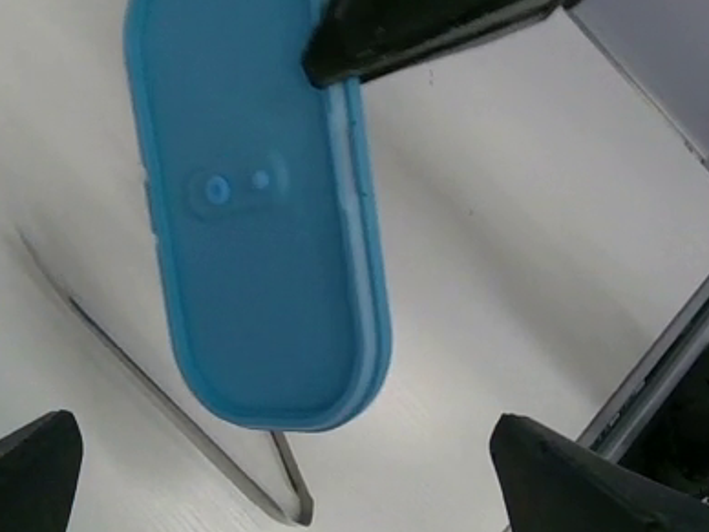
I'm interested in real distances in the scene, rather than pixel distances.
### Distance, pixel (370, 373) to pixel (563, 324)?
About 39.0cm apart.

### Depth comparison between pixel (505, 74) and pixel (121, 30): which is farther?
The more distant is pixel (505, 74).

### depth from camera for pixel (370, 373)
Close to 24.3cm.

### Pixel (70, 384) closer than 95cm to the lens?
Yes.

